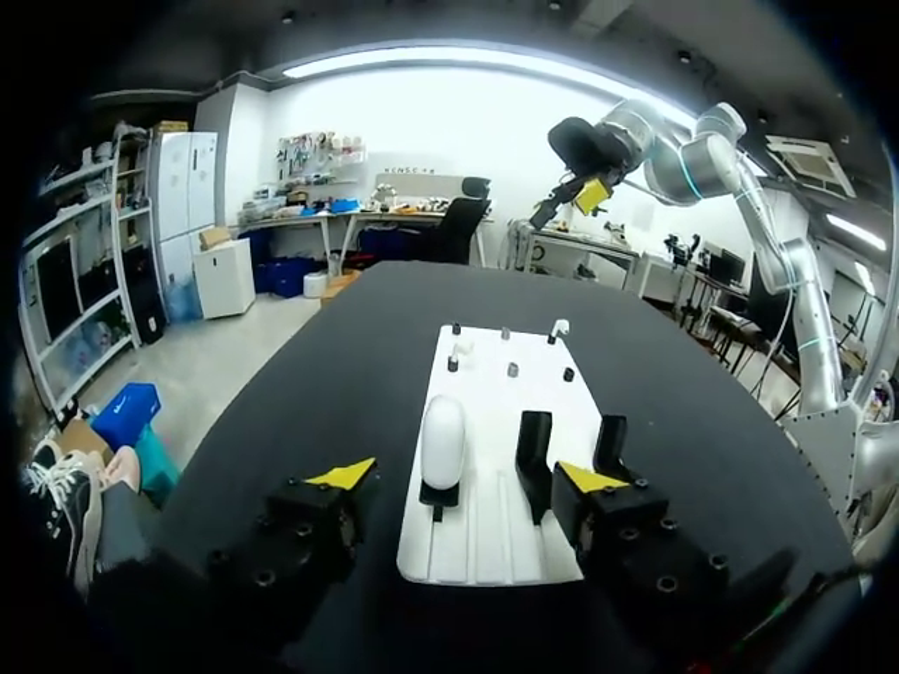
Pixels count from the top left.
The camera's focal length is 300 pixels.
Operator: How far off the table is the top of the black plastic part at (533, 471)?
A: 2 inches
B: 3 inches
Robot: A: 2 inches
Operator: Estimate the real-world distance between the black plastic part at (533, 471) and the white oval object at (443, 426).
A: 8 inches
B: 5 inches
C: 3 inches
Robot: C: 3 inches
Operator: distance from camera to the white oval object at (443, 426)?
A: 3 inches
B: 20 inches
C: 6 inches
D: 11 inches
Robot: C: 6 inches
